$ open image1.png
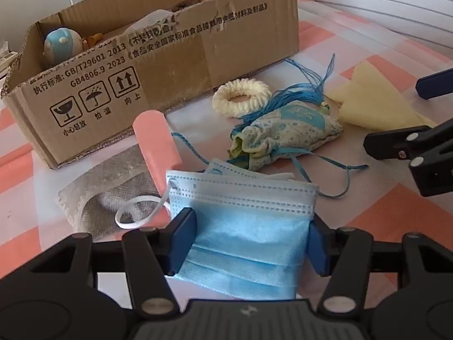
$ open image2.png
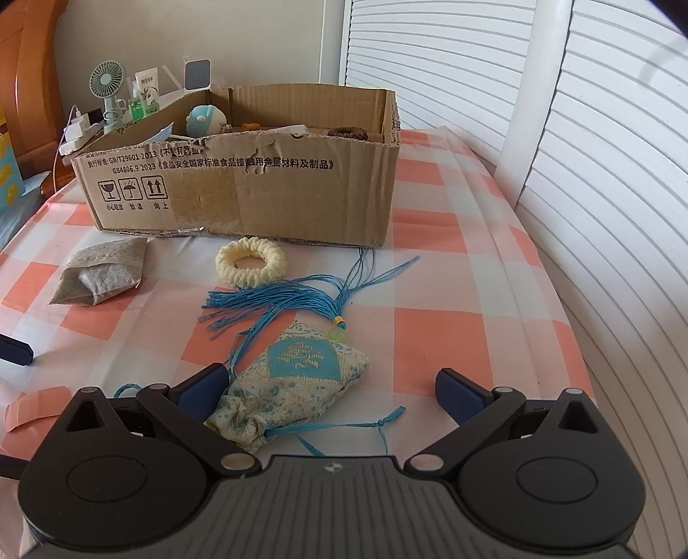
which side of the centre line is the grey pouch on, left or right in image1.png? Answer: Left.
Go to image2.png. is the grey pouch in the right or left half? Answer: Left.
